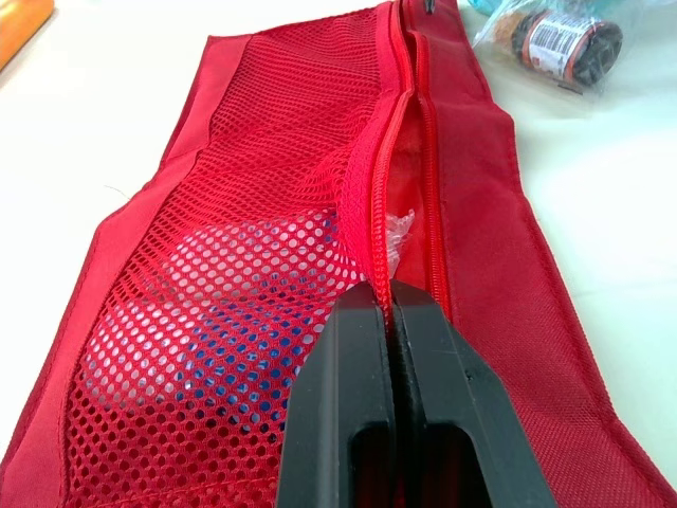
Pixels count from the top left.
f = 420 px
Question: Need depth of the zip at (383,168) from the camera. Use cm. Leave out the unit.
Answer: 11.2

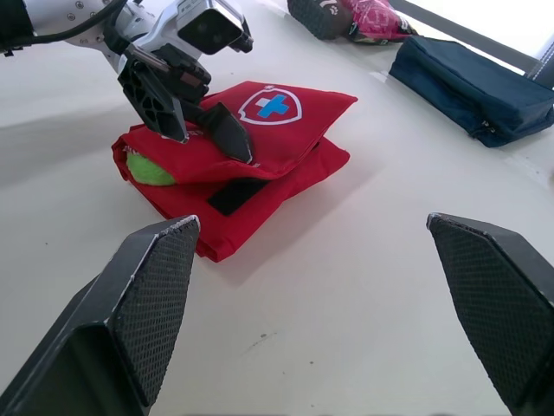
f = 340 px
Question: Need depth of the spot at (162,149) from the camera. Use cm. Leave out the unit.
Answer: 27.8

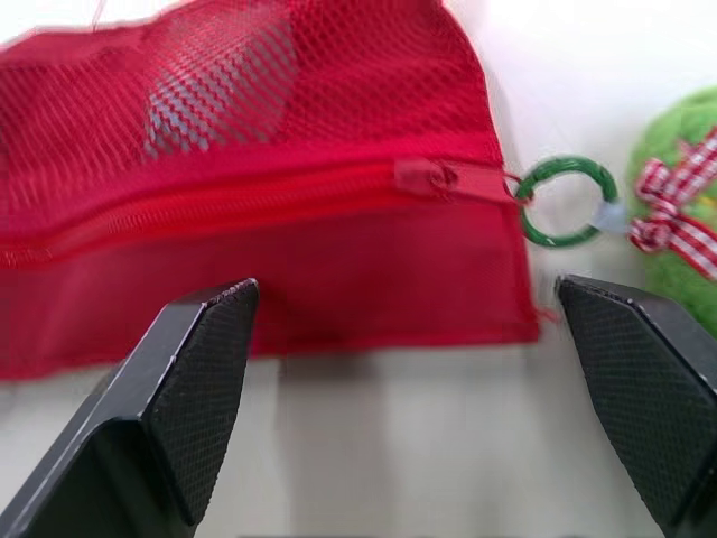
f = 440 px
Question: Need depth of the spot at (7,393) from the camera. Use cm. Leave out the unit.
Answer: 12.1

